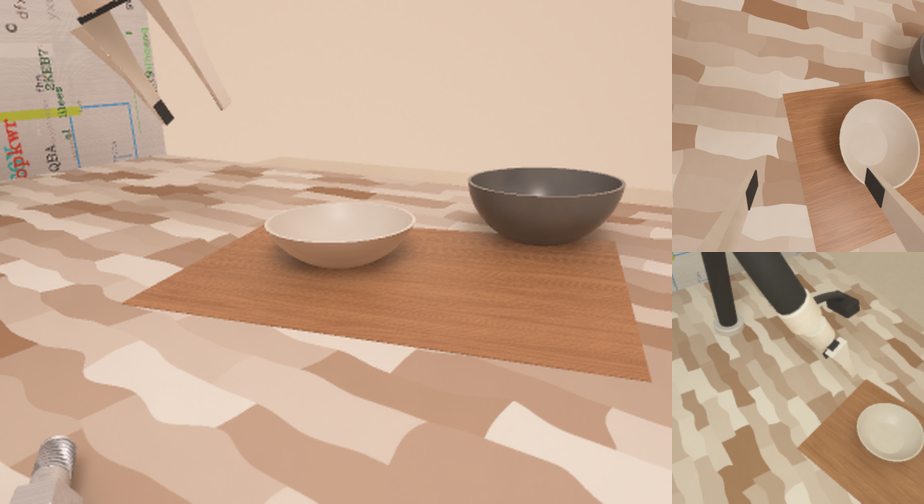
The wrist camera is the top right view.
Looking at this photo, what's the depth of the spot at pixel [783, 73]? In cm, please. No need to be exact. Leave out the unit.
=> 27
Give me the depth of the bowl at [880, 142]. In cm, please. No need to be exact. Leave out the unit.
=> 28
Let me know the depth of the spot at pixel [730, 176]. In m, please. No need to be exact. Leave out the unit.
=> 0.22
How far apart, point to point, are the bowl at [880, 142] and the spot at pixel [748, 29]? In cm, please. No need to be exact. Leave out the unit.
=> 31
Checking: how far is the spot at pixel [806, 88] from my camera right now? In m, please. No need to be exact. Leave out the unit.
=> 0.27
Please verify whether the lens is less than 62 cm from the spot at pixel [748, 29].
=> Yes.
